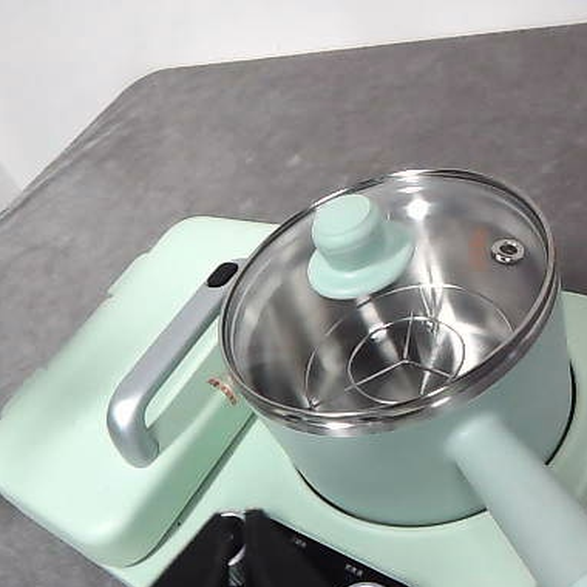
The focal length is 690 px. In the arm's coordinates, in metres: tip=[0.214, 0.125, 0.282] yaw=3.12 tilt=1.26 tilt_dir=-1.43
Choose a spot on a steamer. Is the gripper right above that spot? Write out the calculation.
Steamer: at (422, 441)
Where the gripper would land: below the picture
Gap right in the picture ≈ 0.022 m
Gap up in the picture ≈ 0.121 m
Picture right, in the arm's axes = (cos(yaw), sin(yaw)) = (cos(3.12), sin(3.12)) = (-1.000, 0.022)
Picture up, in the arm's axes = (-sin(yaw), cos(yaw)) = (-0.022, -1.000)
Move = gap right × picture right + gap up × picture up = 0.022 × (-1.000, 0.022) + 0.121 × (-0.022, -1.000) = (-0.025, -0.121) m
New position = tip + move = (0.214, 0.125) + (-0.025, -0.121) = (0.189, 0.004) m
Length of the move = √((-0.025)² + (-0.121)²) = 0.124 m
Lined up (within 0.02 m)? 0.124 ≥ 0.02, so no
